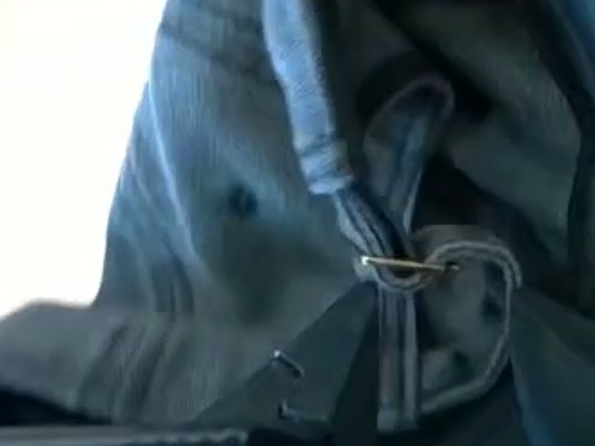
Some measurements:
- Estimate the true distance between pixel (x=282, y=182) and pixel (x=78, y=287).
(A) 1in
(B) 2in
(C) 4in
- (C) 4in
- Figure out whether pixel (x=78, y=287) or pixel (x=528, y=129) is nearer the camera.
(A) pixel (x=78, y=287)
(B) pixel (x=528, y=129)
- (B) pixel (x=528, y=129)
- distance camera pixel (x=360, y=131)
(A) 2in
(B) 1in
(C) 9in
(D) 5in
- (D) 5in
